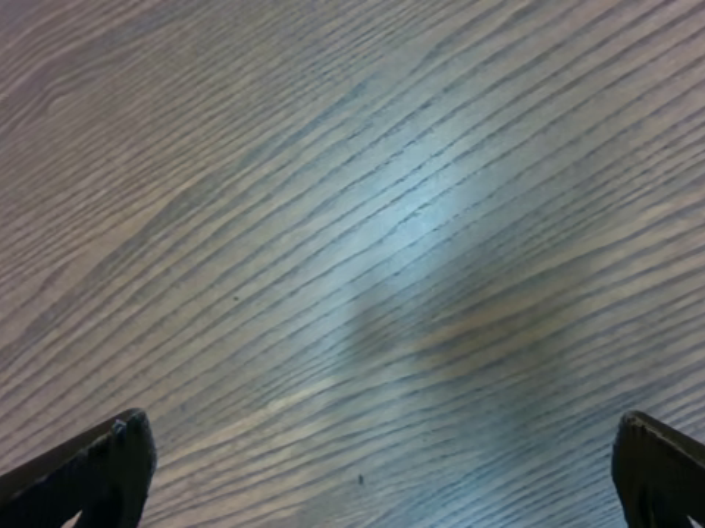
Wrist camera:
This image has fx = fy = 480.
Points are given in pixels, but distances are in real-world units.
Query: Give me the direct distance from point (500, 321) to point (679, 459).
Result: 15.2 centimetres.
Query: Please tell me the depth of point (679, 459) as seen from the camera.
Result: 7.2 centimetres.
Query: What's the camera's distance to point (557, 321)?
Result: 21.7 centimetres.
Query: Compare the depth of point (25, 228) and point (500, 235). Which is farther?
Result: Point (25, 228).
Query: So how far away from us is point (619, 184) in this picture?
Result: 21.0 centimetres.
Query: Using depth, how far is point (607, 137) from point (25, 228)?
Result: 30.7 centimetres.
Query: From the camera, how far is point (607, 137)?
Result: 21.1 centimetres.
